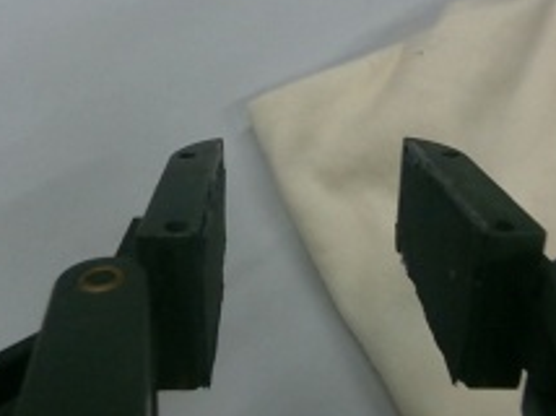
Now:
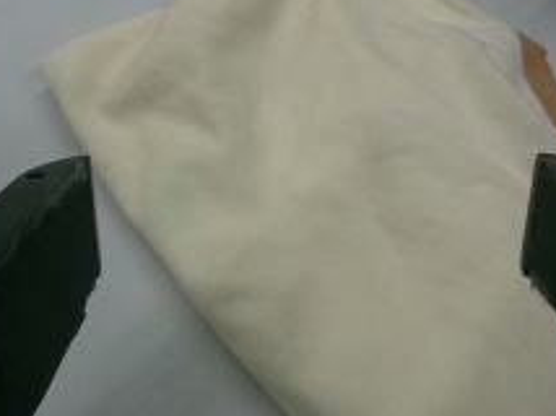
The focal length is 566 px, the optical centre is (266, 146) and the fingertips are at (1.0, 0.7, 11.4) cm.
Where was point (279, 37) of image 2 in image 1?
[524, 99]
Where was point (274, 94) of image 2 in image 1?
[513, 175]
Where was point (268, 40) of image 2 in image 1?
[512, 103]
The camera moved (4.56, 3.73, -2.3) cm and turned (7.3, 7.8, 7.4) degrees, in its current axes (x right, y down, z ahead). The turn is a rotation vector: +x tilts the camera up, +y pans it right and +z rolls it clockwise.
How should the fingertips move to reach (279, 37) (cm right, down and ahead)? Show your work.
Same point in image 1: (524, 99)
Lens distortion: small
Corrected for the turn = (524, 99) rotated by (-7.3, -7.8, -7.4) degrees = (432, 145)
Shift in x = 432 − 279 = 153 px
Pixels from centre = 432 − 266 = 166 px
Depth = (focal length × move right − pixels from centre × move ahead) / shift = (566 × 4.56 − 166 × (-2.3)) / 153 = (2580.96 − (-381.8)) / 153 = 2962.76 / 153 = 19.4 cm
Right of the camera = (x − centre x) × depth / focal length = (279 − 266) × 19.4 / 566 = 0.4 cm
Down from the camera = (y − centre y) × depth / focal length = (37 − 146) × 19.4 / 566 = -3.7 cm
Offset = (right, down, depth) − fingertips = (0.4, -3.7, 19.4) − (1.0, 0.7, 11.4) = (-0.6, -4.4, 8.0) cm
Between the fingers? no
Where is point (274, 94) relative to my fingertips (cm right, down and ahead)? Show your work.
Same point in image 1: (513, 175)
Lens distortion: small
Corrected for the turn = (513, 175) rotated by (-7.3, -7.8, -7.4) degrees = (434, 219)
Shift in x = 434 − 274 = 160 px
Pixels from centre = 434 − 266 = 168 px
Depth = (focal length × move right − pixels from centre × move ahead) / shift = (566 × 4.56 − 168 × (-2.3)) / 160 = (2580.96 − (-386.4)) / 160 = 2967.36 / 160 = 18.5 cm
Right of the camera = (x − centre x) × depth / focal length = (274 − 266) × 18.5 / 566 = 0.3 cm
Down from the camera = (y − centre y) × depth / focal length = (94 − 146) × 18.5 / 566 = -1.7 cm
Offset = (right, down, depth) − fingertips = (0.3, -1.7, 18.5) − (1.0, 0.7, 11.4) = (-0.7, -2.4, 7.1) cm
Between the fingers? no
